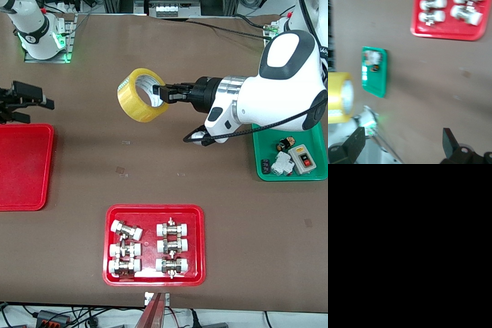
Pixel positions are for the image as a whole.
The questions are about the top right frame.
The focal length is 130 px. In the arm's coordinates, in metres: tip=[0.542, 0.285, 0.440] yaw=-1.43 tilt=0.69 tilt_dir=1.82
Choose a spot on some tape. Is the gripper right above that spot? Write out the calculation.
Tape: pixel (331, 97)
Going straight down, the gripper lands at: (484, 80)
Error right in the picture ≈ -0.223 m
Error up in the picture ≈ 0.003 m
Picture right, in the arm's axes = (cos(yaw), sin(yaw)) = (cos(-1.43), sin(-1.43)) = (0.140, -0.990)
Picture up, in the arm's axes = (-sin(yaw), cos(yaw)) = (0.990, 0.140)
Move = error right * picture right + error up * picture up = -0.223 * (0.140, -0.990) + 0.003 * (0.990, 0.140) = (-0.028, 0.221) m
Goal = tip + move = (0.542, 0.285) + (-0.028, 0.221) = (0.514, 0.506) m
Distance to move = sqrt((-0.028)^2 + 0.221^2) = 0.223 m
Lined up (within 0.02 m)? 0.223 >= 0.02, so no
